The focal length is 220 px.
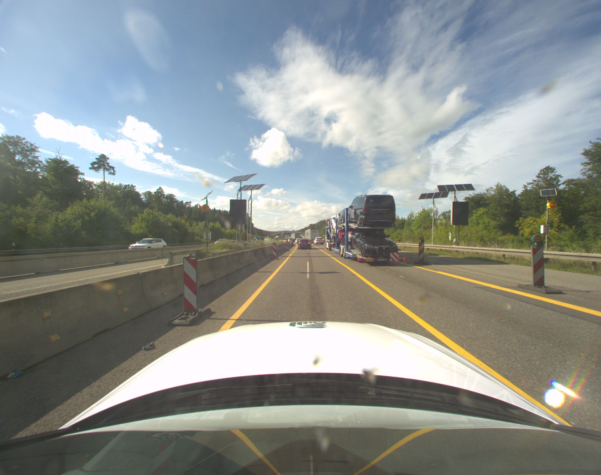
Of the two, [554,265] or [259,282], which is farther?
[554,265]

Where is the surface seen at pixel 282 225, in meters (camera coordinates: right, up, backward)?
(-1.67, 0.82, -16.90)

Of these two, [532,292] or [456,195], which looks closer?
[532,292]

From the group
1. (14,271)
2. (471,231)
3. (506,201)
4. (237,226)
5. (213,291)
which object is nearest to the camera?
(213,291)

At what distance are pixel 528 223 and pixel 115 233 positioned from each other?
47818 mm

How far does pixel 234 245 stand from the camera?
1616cm

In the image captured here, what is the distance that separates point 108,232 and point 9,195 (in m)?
35.2

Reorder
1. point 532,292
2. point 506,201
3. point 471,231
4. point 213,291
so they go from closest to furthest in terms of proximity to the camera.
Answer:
1. point 213,291
2. point 532,292
3. point 471,231
4. point 506,201

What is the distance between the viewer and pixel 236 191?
23347 millimetres

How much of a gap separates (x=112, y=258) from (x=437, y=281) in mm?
17207

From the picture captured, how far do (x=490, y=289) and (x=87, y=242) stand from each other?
3845 centimetres

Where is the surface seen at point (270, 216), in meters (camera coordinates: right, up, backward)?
(-2.58, 1.44, -16.89)

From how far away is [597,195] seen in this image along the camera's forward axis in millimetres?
45569

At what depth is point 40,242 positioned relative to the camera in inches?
879

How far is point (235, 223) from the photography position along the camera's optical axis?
18.9 m

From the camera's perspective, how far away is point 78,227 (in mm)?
25502

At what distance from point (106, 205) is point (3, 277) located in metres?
27.1

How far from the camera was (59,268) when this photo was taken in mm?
10630

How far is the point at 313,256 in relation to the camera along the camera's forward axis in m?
18.6

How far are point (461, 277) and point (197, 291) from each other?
8.60 meters

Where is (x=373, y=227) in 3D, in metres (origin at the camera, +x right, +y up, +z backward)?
(3.76, 0.45, -12.24)

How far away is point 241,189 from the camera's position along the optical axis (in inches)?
772

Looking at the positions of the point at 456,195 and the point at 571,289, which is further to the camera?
the point at 456,195
